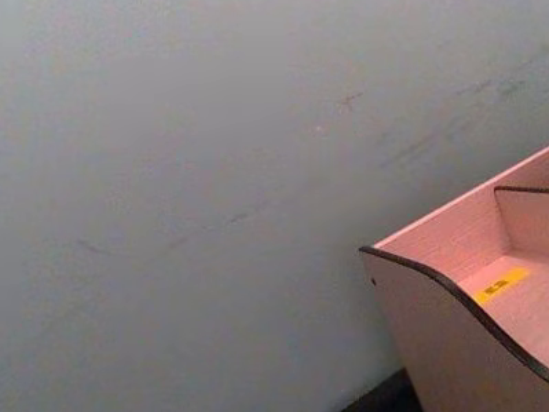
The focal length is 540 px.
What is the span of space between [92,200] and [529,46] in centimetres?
42.5

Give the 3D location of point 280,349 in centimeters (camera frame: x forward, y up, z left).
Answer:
(47.2, -12.4, -0.5)

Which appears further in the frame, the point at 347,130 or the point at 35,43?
the point at 347,130

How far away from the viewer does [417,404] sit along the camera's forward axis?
0.470 metres

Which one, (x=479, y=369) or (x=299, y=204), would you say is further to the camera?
(x=299, y=204)

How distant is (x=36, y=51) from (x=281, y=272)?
0.251m

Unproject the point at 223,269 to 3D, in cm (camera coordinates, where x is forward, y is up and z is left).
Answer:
(44.5, -5.2, 4.1)

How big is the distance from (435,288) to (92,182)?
25.3 cm

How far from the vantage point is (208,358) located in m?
0.452

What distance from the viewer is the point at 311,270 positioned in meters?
0.471

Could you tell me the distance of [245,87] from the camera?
16.94 inches

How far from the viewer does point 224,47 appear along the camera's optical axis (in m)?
0.421

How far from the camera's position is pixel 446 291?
1.053ft

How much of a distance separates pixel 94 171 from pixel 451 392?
30.2cm

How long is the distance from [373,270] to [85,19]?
0.273m

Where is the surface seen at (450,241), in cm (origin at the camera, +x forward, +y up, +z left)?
(43.4, -2.9, -14.2)

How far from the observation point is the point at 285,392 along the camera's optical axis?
0.480m

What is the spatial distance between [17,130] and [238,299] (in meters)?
0.211

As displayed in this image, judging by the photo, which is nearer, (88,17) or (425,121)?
(88,17)

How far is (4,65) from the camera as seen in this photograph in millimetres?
374

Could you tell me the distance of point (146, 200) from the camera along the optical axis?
16.40 inches
